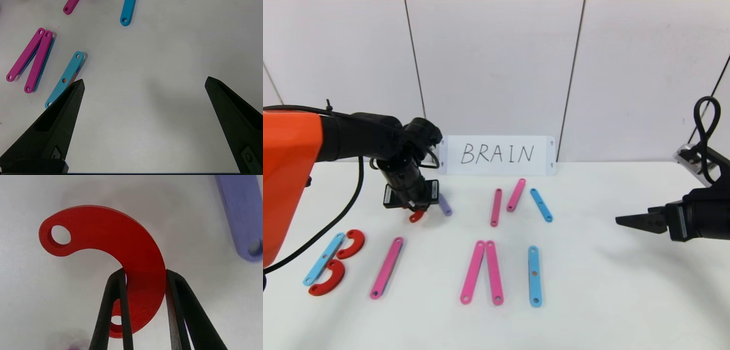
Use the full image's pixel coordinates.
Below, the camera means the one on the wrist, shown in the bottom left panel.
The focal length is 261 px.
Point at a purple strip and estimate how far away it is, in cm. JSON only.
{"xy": [241, 203], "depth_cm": 13.5}
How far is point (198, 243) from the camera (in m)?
0.15
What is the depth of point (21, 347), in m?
0.17
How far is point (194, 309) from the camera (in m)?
0.10
